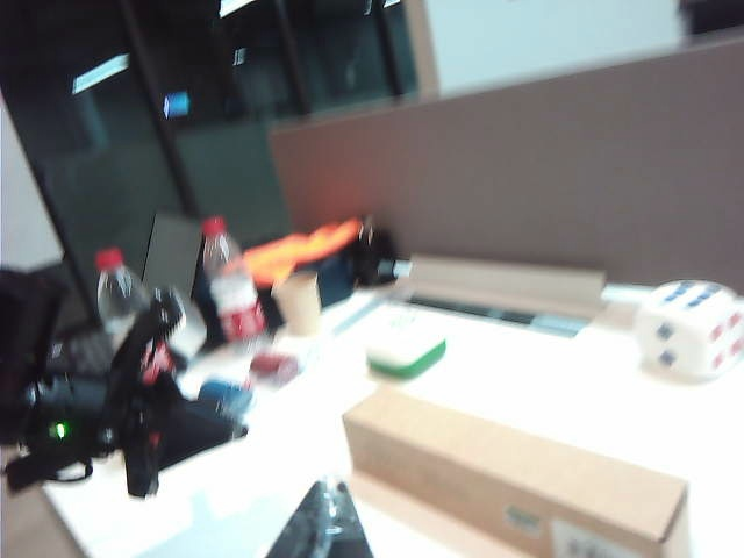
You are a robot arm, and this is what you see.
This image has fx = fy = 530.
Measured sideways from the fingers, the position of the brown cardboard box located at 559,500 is 128 mm to the right.
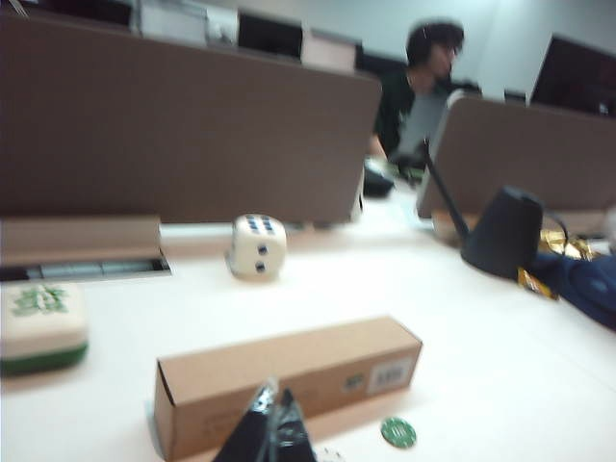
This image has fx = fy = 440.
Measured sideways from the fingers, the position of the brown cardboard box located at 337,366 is 29 mm to the right.
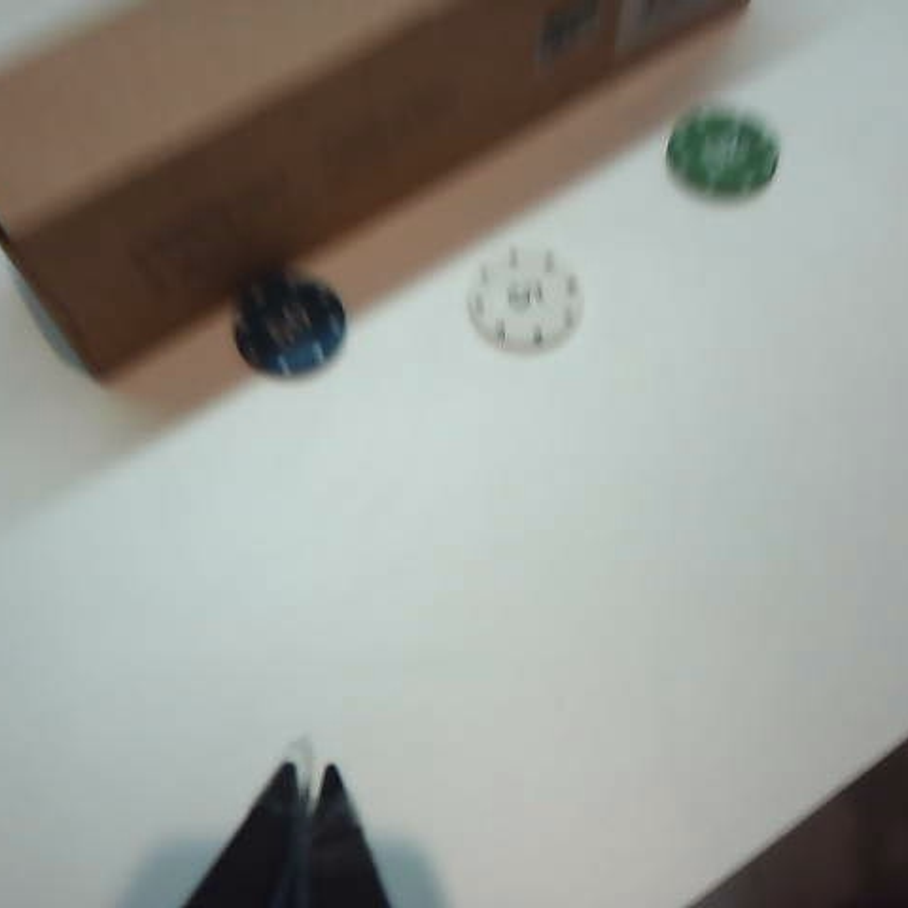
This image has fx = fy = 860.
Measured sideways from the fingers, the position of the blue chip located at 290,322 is 26 mm to the left.
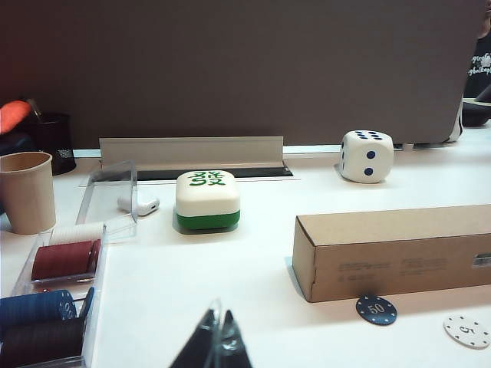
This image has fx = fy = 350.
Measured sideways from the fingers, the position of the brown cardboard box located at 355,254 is 108 mm to the right.
